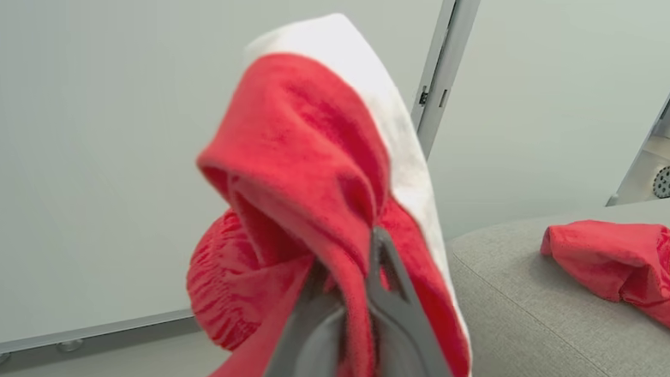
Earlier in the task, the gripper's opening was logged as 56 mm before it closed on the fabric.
**Is the surface at (635, 140) nearer the camera than the clothing located at (300, 145), or is it the reverse?**
the clothing located at (300, 145)

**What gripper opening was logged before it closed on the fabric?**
56 mm

**From where this photo was taken, how far away is the surface at (236, 126)?**
8.4cm

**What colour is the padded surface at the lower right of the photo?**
grey

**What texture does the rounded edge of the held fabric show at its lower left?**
gathered, elastic-like ruffles

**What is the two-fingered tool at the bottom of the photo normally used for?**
gripping and holding objects

**how far behind the surface at (401, 286), depth-wise, is the surface at (561, 94)?**
89.1cm

